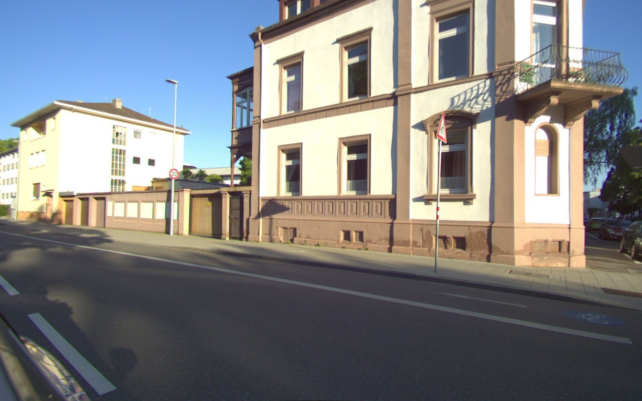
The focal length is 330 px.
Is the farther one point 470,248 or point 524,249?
point 470,248

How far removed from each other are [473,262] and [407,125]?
474 centimetres

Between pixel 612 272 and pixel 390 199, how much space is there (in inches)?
243

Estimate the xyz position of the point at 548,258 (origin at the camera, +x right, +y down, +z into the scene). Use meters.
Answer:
(6.53, 1.62, 9.37)

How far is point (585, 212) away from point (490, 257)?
309 cm

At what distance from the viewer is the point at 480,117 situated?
9.95 m

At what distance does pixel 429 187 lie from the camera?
10.8 m

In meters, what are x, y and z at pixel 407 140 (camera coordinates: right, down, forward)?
(3.09, -1.94, 11.21)

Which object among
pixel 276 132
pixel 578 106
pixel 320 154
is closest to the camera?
pixel 578 106

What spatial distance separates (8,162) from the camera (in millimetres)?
77261

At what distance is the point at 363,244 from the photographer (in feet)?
39.2

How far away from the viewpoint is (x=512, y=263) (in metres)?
9.26

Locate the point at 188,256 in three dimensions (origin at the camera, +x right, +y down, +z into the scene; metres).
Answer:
(-4.26, 1.86, 11.13)

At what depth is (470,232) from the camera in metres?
9.93

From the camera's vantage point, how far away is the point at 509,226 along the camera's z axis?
367 inches

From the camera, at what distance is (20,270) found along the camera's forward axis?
7.76 meters

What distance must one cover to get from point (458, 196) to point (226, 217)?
35.8 feet

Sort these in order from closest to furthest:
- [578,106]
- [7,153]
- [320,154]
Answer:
[578,106] → [320,154] → [7,153]

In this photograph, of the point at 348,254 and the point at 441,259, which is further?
the point at 348,254

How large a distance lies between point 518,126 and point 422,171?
290 centimetres

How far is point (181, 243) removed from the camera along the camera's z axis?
51.2 ft

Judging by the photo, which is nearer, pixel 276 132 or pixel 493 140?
pixel 493 140

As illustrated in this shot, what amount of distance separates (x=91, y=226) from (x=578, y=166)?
99.5 ft
